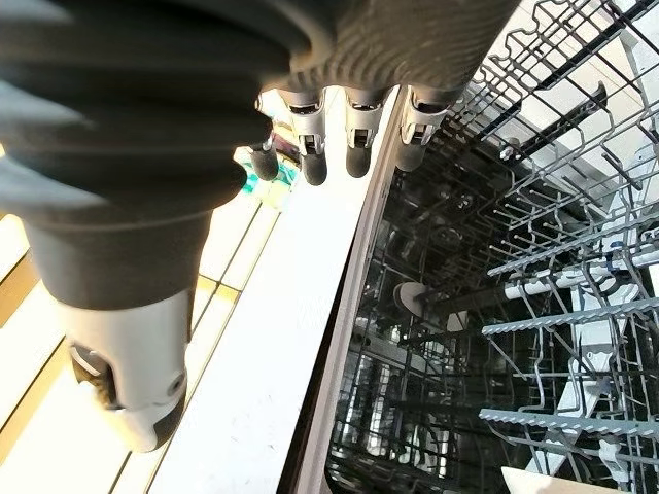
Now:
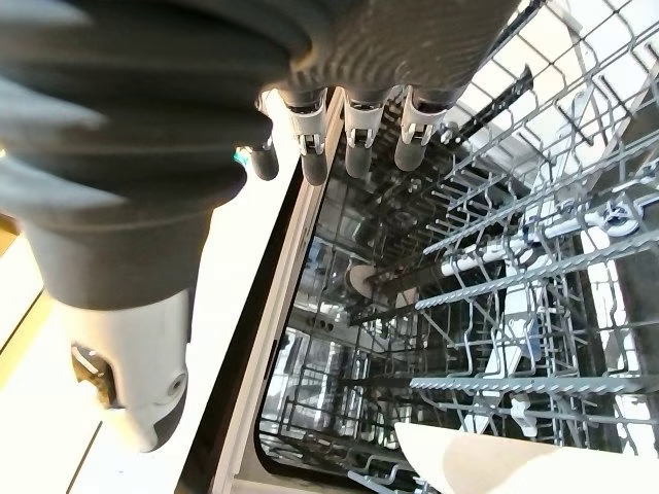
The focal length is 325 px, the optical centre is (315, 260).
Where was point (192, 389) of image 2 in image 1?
[278, 412]
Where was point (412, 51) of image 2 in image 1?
on the gripper
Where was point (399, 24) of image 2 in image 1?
on the gripper
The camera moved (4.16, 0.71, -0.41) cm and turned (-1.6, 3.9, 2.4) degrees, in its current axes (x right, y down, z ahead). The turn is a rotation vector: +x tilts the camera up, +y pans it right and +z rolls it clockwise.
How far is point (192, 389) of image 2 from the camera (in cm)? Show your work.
Same point in image 1: (278, 412)
Lens distortion: small
Without the rotation = (278, 412) rotated by (1.6, -3.9, -2.4) degrees = (262, 404)
Parallax in x = 262 - 192 = 70 px
Pixels from centre = 262 - 315 = -53 px
Depth = (focal length × move right - pixels from centre × move ahead) / parallax = (325 × 4.16 - (-53) × (-0.41)) / 70 = (1352 - 21.73) / 70 = 1330.27 / 70 = 19.0 cm
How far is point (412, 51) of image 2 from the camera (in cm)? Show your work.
Same point in image 1: it moves with the camera, so can't triangulate
Estimated depth ≈ 7.1 cm
